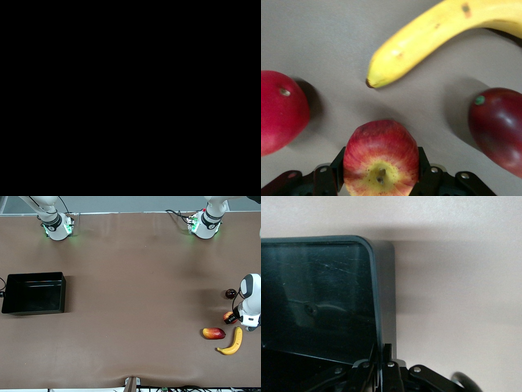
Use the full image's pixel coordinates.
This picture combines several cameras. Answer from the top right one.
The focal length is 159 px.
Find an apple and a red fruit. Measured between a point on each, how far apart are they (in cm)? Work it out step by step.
Apple: pixel (380, 157), depth ≈ 11.7 cm
Red fruit: pixel (277, 110), depth ≈ 12.7 cm
Difference in the image plane ≈ 9.2 cm
Depth difference = 12.7 - 11.7 = 1.0 cm
Total distance = √(difference in the image plane² + depth difference²) = √(9.2² + 1.0²) = 9.3 cm
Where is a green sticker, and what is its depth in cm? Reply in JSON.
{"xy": [480, 100], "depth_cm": 14.1}
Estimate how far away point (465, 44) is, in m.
0.169
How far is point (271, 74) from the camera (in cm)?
14.1
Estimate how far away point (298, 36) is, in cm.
17.7
